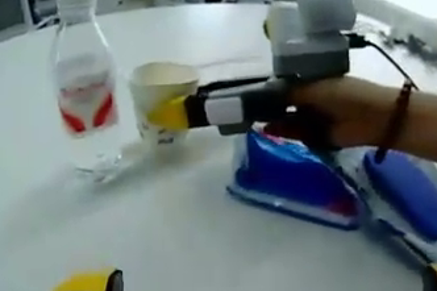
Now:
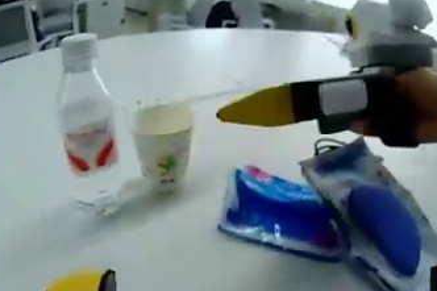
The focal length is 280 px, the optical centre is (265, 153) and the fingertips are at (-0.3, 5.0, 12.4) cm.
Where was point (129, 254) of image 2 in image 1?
[132, 223]
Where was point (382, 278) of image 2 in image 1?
[409, 241]
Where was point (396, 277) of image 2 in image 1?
[423, 241]
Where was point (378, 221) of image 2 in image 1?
[398, 184]
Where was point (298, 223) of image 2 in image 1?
[312, 186]
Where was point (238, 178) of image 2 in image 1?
[249, 136]
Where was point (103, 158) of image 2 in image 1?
[101, 117]
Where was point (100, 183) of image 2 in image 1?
[98, 147]
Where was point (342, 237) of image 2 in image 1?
[361, 201]
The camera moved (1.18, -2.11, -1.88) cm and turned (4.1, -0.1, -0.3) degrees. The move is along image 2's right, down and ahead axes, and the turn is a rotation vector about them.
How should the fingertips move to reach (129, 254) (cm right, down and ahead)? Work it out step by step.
Match in image 1: (132, 223)
Lens distortion: too large to triangulate
Depth ≈ 22.5 cm
Right of the camera ≈ -12.6 cm
Down from the camera ≈ 9.3 cm
Offset = (right, down, depth) - fingertips = (-12.6, 9.3, 22.5) - (-0.3, 5.0, 12.4) = (-12.3, 4.3, 10.1) cm
Would the fingertips close on that exact spot? no
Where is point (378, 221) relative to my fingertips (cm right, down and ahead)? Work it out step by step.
Match in image 1: (398, 184)
Lens distortion: large, but it mostly cancels out here
With the camera's turn undone = (398, 184) rotated by (-4.1, 0.1, 0.3) degrees = (400, 205)
Disparity in x = 400 - 378 = 22 px
Pixels from centre = 400 - 265 = 135 px
Depth = (focal length × move right - pixels from centre × move ahead) / disparity = (280 × 1.18 - 135 × (-1.88)) / 22 = (330.4 - (-253.8)) / 22 = 584.2 / 22 = 26.6 cm
Right of the camera ≈ 11.5 cm
Down from the camera ≈ 7.0 cm
Offset = (right, down, depth) - fingertips = (11.5, 7.0, 26.6) - (-0.3, 5.0, 12.4) = (11.8, 2.0, 14.2) cm
Would the fingertips close on that exact spot? no
